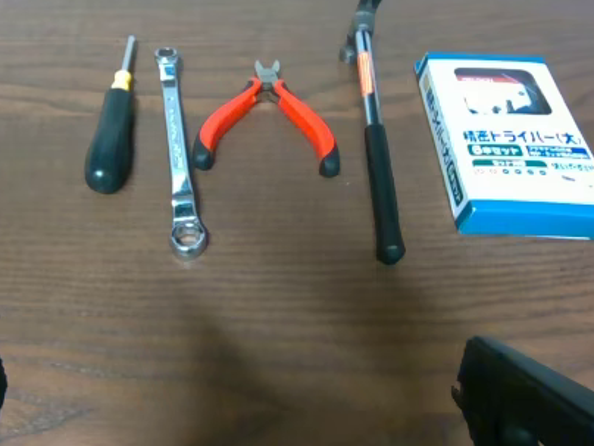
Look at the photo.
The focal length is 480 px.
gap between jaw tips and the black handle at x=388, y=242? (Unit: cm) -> about 17 cm
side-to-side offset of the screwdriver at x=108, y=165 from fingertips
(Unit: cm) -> 7 cm to the left
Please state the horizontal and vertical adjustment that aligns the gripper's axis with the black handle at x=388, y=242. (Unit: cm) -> 8 cm to the right, 5 cm down
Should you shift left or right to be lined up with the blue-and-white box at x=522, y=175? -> right
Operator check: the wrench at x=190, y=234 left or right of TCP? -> left
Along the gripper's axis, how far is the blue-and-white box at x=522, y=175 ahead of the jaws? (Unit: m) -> about 0.16 m
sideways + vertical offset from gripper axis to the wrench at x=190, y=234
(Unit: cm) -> 2 cm to the left, 5 cm down
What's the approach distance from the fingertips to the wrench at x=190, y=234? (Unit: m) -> about 0.15 m
